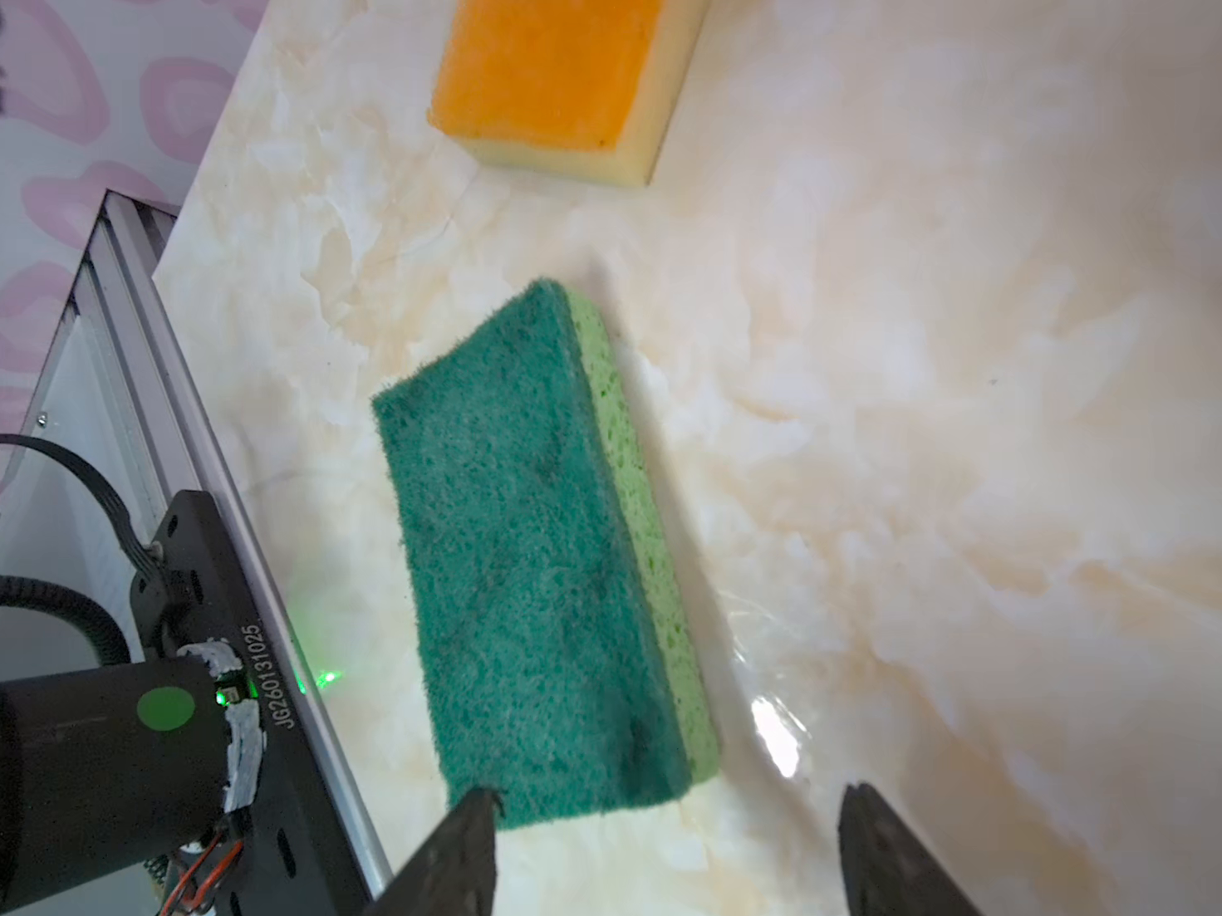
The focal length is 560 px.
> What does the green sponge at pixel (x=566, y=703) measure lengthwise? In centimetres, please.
11.5
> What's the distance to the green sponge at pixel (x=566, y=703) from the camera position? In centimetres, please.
12.8
